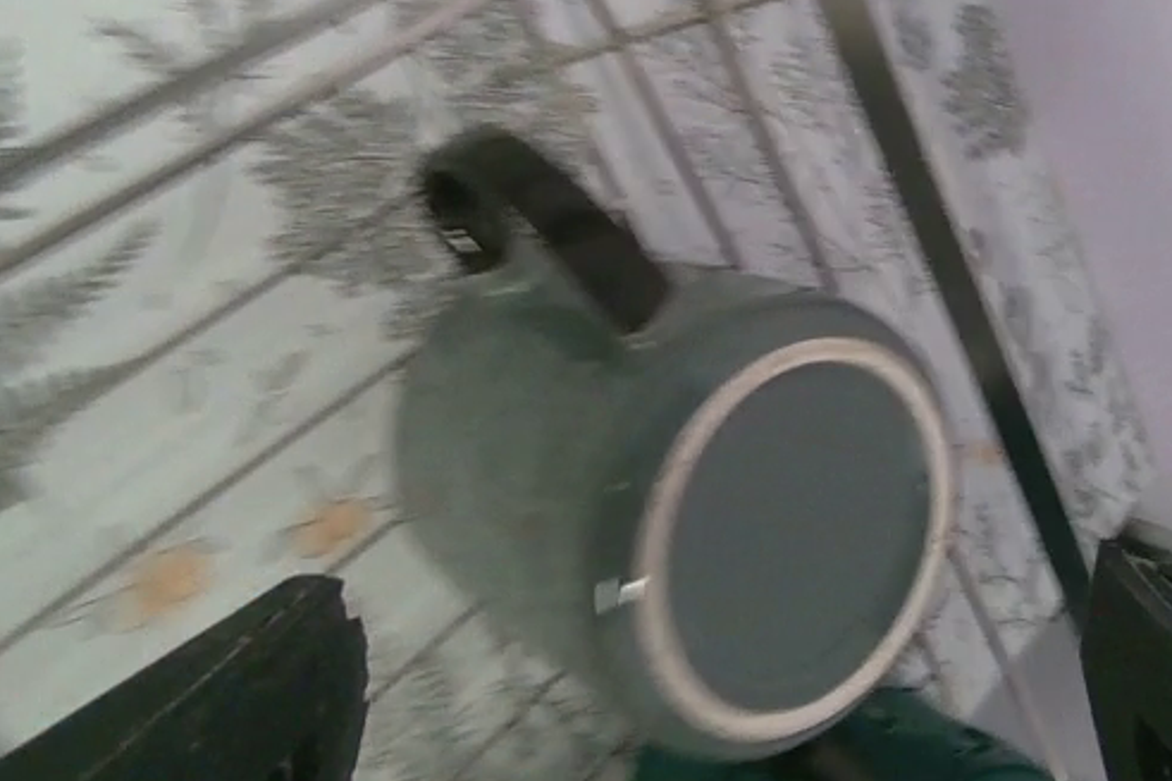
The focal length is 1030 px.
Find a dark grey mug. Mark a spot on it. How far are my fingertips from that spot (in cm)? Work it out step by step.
Where the fingertips would meet: at (746, 627), depth ≈ 9.5 cm
Dark grey mug: at (674, 457), depth ≈ 16.0 cm
Forward = object depth − fingertip depth = 16.0 − 9.5 = 6.5 cm
Right of the fingertips ≈ -1.0 cm
Down from the fingertips ≈ -0.4 cm
Distance = √(forward² + right² + down²) = √(6.5² + (-1.0)² + (-0.4)²) = 6.6 cm
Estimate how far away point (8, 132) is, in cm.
20.1
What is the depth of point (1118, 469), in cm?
43.2
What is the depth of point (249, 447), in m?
0.231
